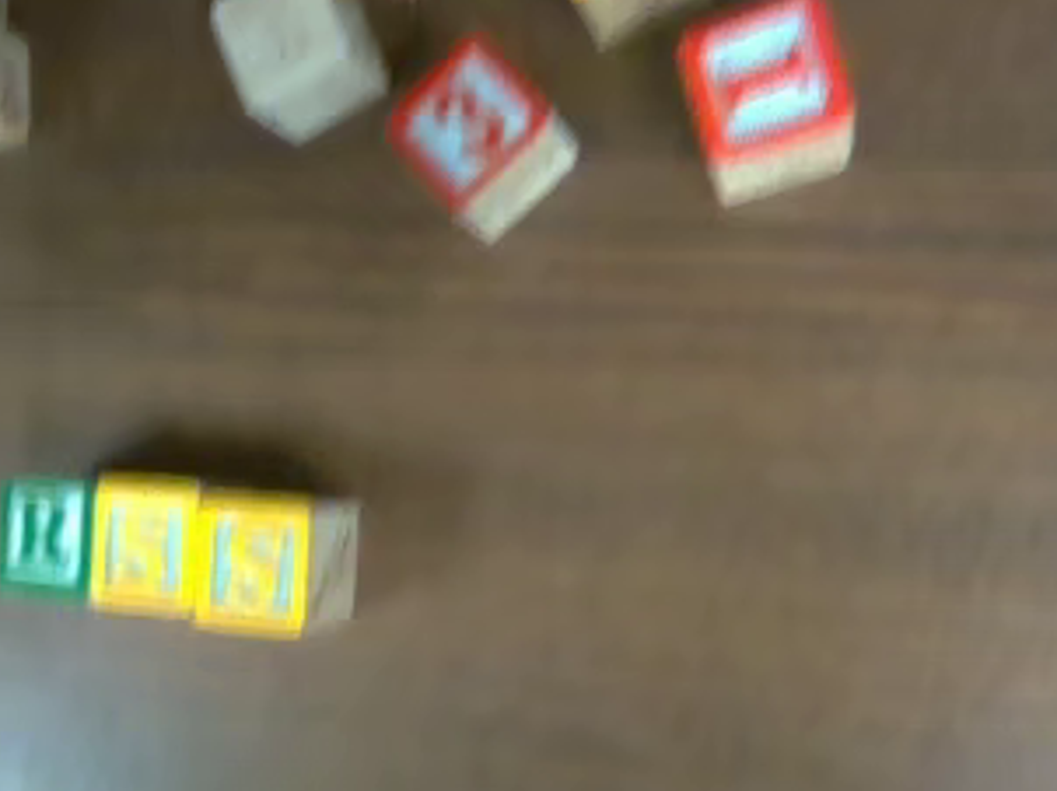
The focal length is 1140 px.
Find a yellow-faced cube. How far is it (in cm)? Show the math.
Location: (148, 505)
Opposite edges: (145, 477), (145, 614)
Size in the image = 614 − 477 = 137 px
Real size ≈ 3.4 cm
Depth = focal length × real size / size in the image = 1140 × 3.4 / 137 = 28.3 cm
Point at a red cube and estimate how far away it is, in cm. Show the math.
Location: (764, 64)
Opposite edges: (698, 118), (845, 74)
Size in the image = √((845 − 698)² + (118 − 74)²) = 153 px
Real size ≈ 3.1 cm
Depth = focal length × real size / size in the image = 1140 × 3.1 / 153 = 23.1 cm
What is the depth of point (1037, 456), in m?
0.249
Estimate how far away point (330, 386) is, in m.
0.304
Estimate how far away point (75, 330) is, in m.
0.331
